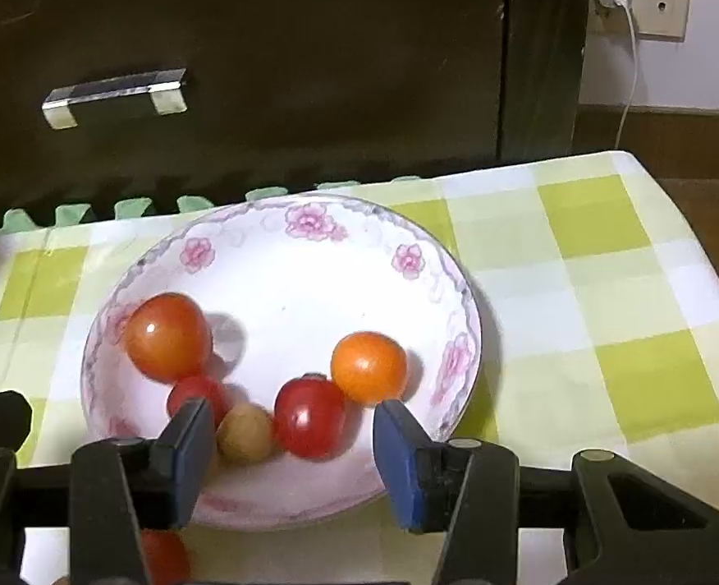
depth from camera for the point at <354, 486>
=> 23.3 centimeters
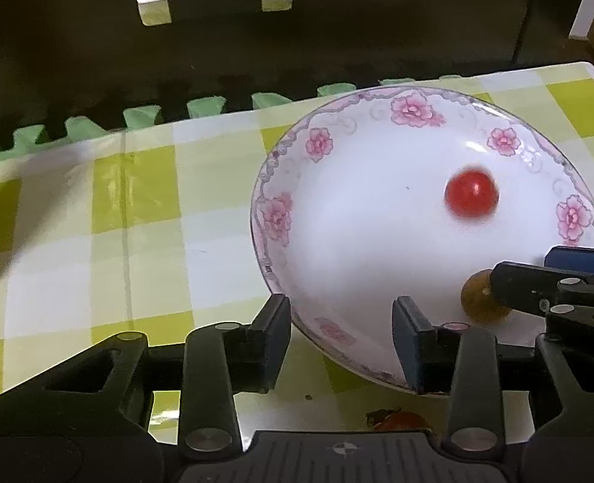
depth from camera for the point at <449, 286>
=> 21.9 centimeters
